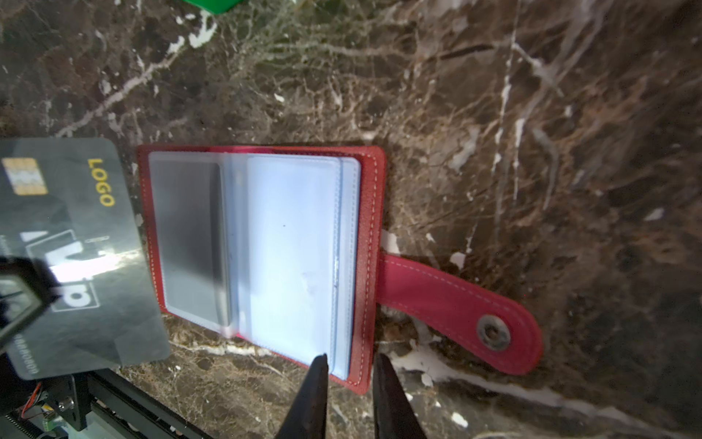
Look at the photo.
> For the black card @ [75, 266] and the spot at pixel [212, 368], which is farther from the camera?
The spot at pixel [212, 368].
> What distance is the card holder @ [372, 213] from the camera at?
3.9in.
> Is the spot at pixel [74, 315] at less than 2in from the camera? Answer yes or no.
No.
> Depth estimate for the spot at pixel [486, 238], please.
3.6in.
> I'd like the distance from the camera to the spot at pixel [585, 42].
2.9in.
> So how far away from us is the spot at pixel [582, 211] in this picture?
3.1in.
